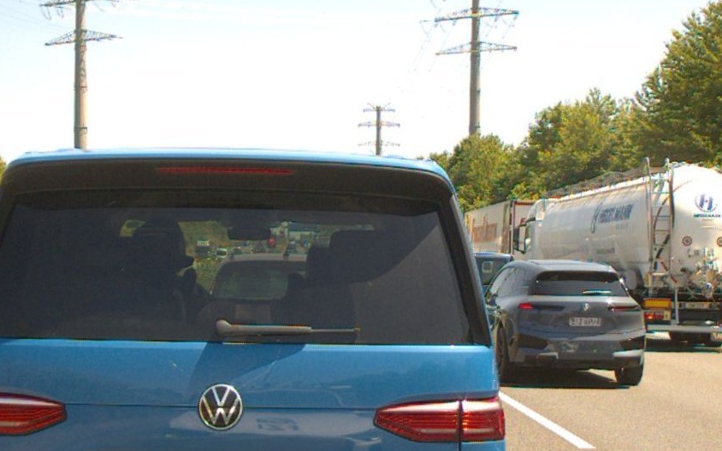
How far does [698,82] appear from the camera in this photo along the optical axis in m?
67.9

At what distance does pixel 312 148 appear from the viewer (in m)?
4.47

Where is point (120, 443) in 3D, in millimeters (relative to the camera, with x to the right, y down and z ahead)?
(-709, 612, 4028)

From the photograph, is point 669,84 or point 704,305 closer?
point 704,305

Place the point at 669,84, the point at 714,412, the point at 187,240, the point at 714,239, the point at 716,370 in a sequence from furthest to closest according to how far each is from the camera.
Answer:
the point at 669,84, the point at 714,239, the point at 716,370, the point at 714,412, the point at 187,240

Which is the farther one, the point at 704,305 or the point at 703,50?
the point at 703,50

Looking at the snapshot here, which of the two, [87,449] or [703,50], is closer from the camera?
[87,449]

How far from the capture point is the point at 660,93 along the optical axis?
74557 millimetres

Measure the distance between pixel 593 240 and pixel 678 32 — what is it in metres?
43.7

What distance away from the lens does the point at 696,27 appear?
7315 cm

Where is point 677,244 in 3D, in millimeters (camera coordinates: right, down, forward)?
(6601, 375, 29073)

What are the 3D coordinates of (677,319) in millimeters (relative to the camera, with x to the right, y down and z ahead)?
(6606, 1884, 29117)

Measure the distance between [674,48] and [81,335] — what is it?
244 ft

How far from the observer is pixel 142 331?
4.03 metres

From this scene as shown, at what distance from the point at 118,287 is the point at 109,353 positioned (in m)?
0.37

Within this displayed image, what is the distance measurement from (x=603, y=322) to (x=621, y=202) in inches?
528

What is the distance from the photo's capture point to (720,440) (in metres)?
12.9

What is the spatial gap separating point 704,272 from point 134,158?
25947mm

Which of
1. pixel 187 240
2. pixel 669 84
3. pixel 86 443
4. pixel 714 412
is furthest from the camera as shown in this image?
pixel 669 84

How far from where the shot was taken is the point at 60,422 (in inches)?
158

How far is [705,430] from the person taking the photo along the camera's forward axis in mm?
13683

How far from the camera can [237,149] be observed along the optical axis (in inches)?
189

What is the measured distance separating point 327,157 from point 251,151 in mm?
766
